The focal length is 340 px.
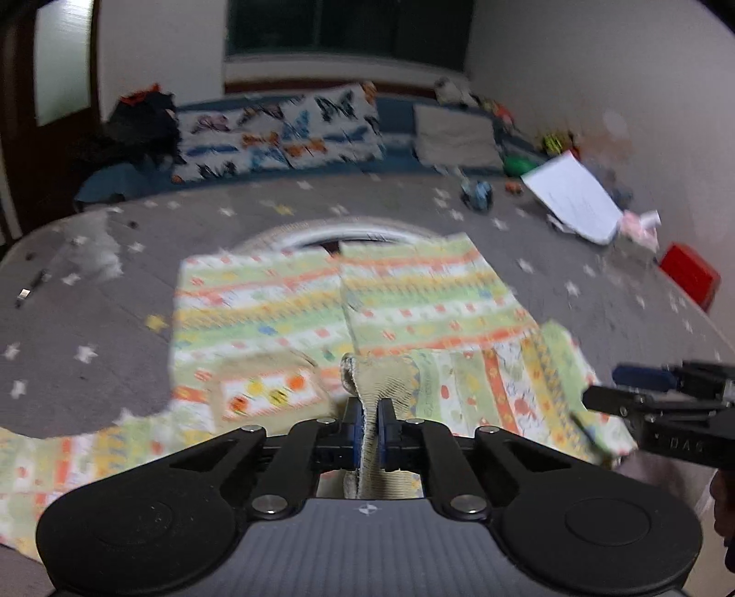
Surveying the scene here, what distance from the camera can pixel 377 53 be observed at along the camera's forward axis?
2.200 meters

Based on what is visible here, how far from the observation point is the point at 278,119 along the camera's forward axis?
61.48 inches

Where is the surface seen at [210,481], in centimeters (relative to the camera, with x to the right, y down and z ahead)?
(-3.4, 3.4, 6.2)

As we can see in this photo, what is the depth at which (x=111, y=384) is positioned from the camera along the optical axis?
0.690 feet

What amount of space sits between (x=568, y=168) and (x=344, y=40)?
8.204ft

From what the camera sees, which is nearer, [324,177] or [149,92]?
[324,177]

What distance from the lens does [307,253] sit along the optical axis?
0.365 m

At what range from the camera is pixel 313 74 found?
1987mm

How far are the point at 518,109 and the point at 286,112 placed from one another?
69.17 inches

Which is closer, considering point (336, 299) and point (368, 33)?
point (336, 299)

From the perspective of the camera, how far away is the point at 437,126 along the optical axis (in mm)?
1891

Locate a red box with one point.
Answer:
(689, 276)

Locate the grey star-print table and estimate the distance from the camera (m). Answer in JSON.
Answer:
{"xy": [115, 331], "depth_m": 0.251}

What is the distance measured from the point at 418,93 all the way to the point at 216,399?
2557 mm

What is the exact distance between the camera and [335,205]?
0.476 m

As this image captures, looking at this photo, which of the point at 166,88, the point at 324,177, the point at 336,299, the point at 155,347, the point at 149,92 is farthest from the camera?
the point at 166,88

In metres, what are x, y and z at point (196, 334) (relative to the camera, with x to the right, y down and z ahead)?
(-0.141, 0.010, 0.253)

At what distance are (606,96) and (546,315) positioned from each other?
214.6cm

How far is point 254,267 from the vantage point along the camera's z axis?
339 mm
